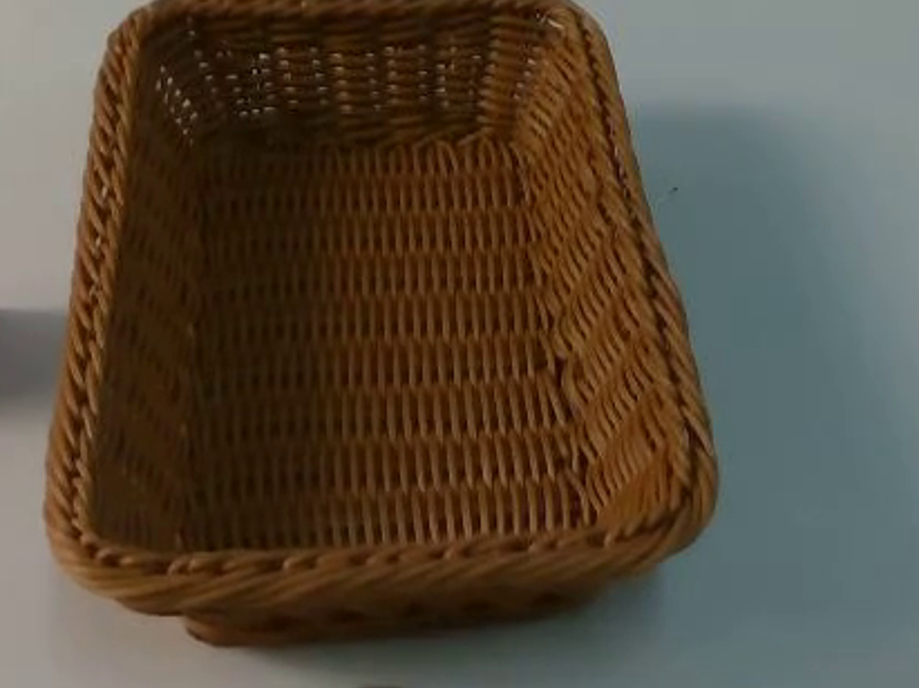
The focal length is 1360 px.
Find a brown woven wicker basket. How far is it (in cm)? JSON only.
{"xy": [379, 394], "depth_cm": 50.6}
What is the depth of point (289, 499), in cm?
47.4
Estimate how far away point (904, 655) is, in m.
0.446
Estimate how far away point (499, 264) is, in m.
0.553
